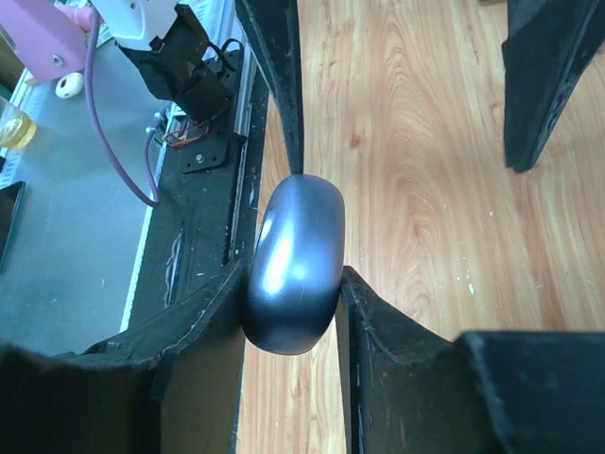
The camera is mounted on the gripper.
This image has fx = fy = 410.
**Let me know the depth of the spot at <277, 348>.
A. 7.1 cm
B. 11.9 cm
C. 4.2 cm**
B

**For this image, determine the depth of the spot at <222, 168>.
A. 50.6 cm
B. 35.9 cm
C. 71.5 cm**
A

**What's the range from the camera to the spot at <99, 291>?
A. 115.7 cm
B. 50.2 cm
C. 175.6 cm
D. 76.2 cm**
B

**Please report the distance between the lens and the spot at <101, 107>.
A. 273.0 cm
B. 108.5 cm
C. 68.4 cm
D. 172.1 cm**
C

